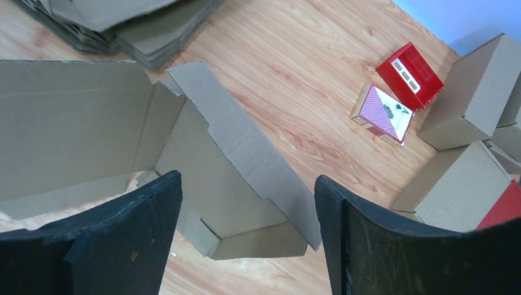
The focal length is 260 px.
If the gripper is at the image centre, which way, left or right, must it move in the image to get away from the thin cardboard near [451, 193]? left
With pixel x increasing to the right, is the thin cardboard near [451, 193]'s x-coordinate minus the image centre's x negative or positive? positive
